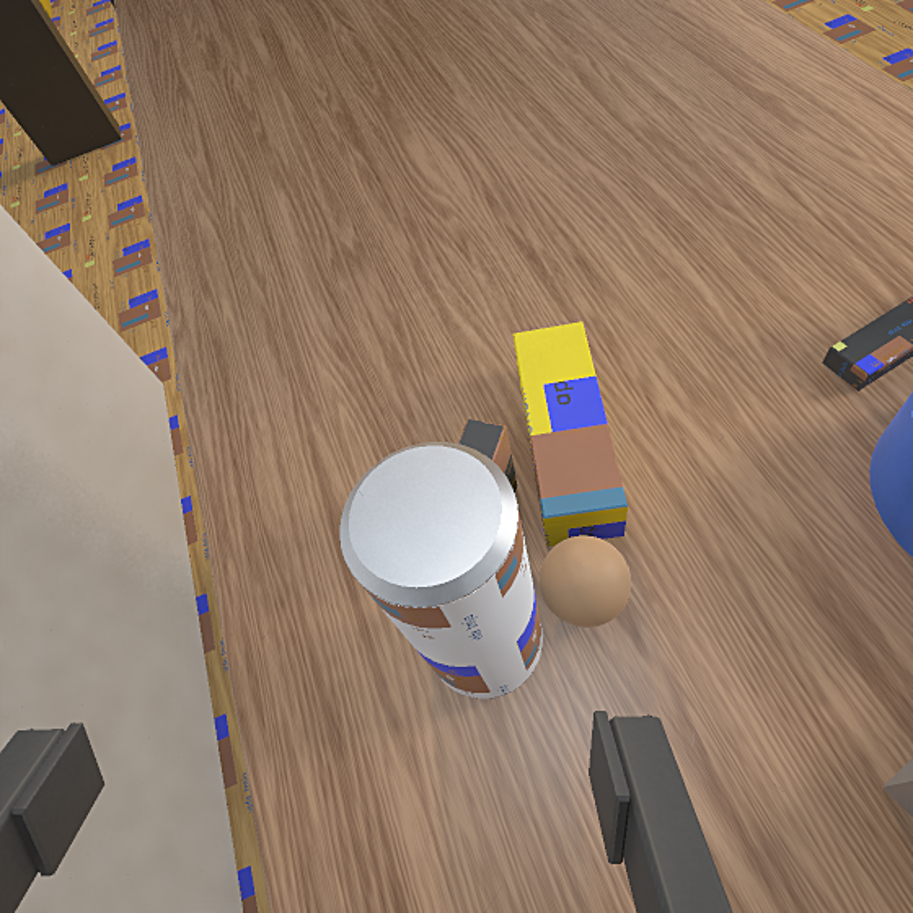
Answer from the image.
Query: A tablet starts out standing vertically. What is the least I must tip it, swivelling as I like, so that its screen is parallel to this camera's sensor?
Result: 57°
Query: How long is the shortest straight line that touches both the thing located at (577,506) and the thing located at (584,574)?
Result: 7 mm
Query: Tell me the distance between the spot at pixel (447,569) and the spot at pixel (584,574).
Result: 108 mm
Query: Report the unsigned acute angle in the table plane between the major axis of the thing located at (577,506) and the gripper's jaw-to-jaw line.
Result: 87°
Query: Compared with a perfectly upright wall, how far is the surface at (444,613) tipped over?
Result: 0°
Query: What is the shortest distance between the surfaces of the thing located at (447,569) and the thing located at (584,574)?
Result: 4 mm
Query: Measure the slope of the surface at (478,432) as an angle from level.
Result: 0°
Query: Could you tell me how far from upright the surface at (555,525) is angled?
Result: 0°
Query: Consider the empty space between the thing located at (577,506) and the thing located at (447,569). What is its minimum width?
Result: 28 mm
